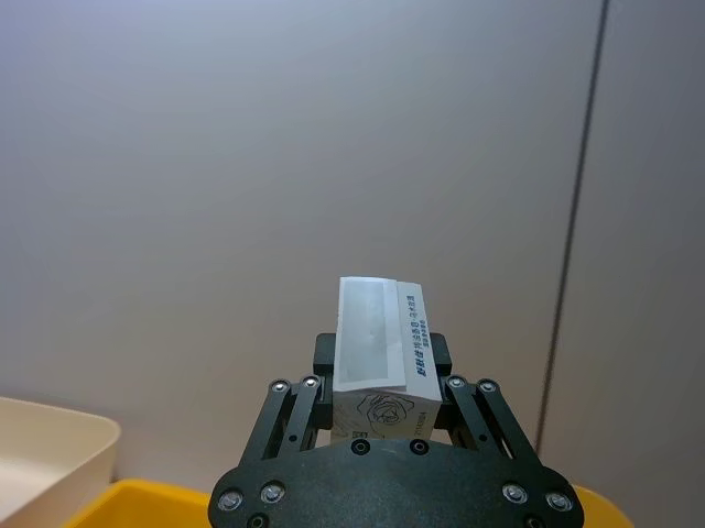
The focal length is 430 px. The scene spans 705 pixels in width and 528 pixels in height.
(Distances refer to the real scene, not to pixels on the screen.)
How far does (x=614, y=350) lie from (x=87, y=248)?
57.4 centimetres

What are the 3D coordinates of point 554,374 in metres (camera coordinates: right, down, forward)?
(0.198, 0.110, 0.427)

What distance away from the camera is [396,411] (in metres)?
0.14

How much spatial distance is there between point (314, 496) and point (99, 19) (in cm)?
57.0

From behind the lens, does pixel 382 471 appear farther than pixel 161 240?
No

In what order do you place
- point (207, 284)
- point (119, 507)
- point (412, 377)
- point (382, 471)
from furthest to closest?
point (207, 284)
point (119, 507)
point (412, 377)
point (382, 471)

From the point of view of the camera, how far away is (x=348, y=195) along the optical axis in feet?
1.47

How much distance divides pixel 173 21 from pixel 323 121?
202 millimetres

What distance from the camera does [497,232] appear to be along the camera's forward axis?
42.8 cm

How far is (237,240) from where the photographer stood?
467 mm

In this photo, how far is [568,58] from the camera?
1.337ft

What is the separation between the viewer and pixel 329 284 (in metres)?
0.46

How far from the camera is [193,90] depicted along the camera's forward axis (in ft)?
1.53

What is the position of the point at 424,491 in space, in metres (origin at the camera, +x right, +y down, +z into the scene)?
(0.017, 0.057, 0.107)

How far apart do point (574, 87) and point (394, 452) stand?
0.41 m

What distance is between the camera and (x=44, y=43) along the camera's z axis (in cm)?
49.3

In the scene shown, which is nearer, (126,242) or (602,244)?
(602,244)

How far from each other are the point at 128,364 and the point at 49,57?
366 millimetres

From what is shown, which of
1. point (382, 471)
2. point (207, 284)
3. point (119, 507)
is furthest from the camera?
point (207, 284)

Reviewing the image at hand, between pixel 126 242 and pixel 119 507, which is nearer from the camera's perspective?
pixel 119 507

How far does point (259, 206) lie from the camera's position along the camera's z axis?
46.1 centimetres

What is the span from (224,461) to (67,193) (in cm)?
35.7

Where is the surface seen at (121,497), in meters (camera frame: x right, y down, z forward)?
(-0.212, 0.213, 0.390)
